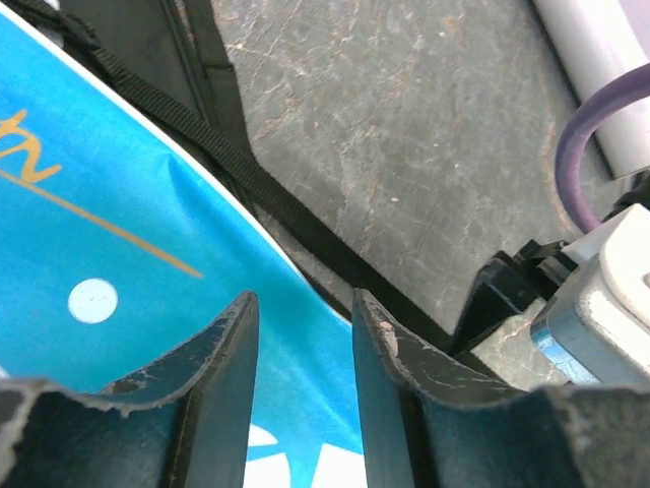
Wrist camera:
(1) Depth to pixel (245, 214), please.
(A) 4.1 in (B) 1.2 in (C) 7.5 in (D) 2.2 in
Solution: C
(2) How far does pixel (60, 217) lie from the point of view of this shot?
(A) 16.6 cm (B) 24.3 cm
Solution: A
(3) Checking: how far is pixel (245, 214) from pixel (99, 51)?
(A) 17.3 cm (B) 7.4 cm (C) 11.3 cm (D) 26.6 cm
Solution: C
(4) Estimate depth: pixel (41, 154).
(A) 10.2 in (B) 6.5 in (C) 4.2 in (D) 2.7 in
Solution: B
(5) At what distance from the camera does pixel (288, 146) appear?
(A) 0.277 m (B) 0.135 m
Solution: A
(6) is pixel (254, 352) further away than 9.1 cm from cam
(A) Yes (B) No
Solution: A
